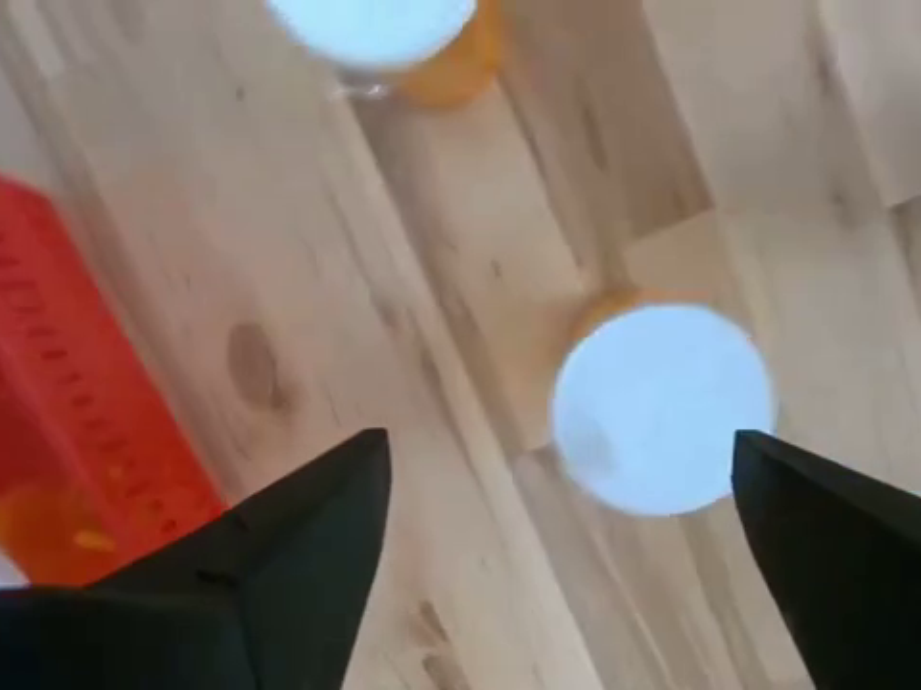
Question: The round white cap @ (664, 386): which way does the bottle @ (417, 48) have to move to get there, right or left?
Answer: right

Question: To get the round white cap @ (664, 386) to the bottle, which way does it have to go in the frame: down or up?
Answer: up

